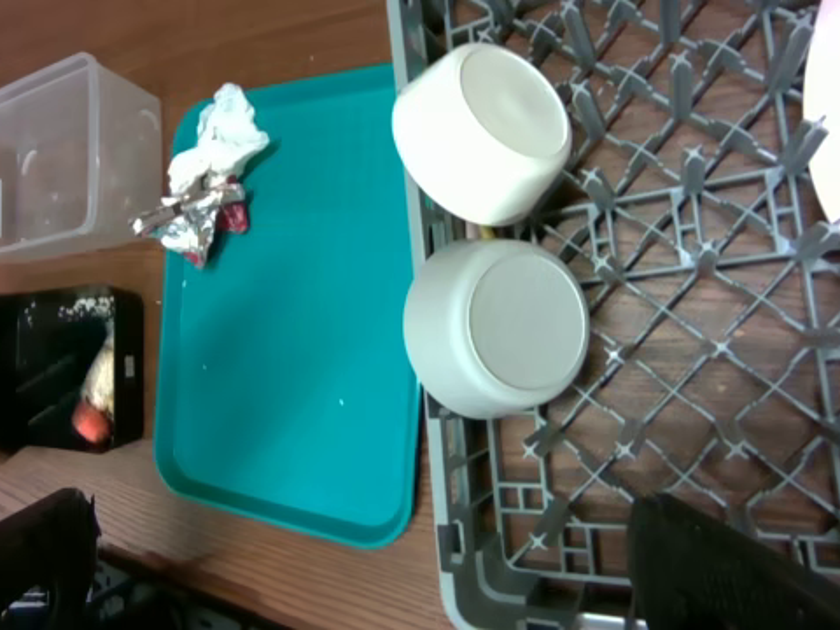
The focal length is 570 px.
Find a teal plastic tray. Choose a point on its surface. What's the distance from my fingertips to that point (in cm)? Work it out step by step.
Where the fingertips would meet: pixel (359, 521), depth ≈ 9.5 cm
Teal plastic tray: pixel (286, 399), depth ≈ 53.7 cm
Ahead = object depth - fingertip depth = 53.7 - 9.5 = 44.2 cm
Right of the fingertips ≈ -7.0 cm
Down from the fingertips ≈ 4.8 cm
Distance = sqrt(ahead^2 + right^2 + down^2) = sqrt(44.2^2 + (-7.0)^2 + 4.8^2) = 45.0 cm
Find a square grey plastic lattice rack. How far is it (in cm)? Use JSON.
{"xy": [753, 377], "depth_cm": 35.3}
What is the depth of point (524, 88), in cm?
34.8
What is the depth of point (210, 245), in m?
0.595
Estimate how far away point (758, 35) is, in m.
0.358
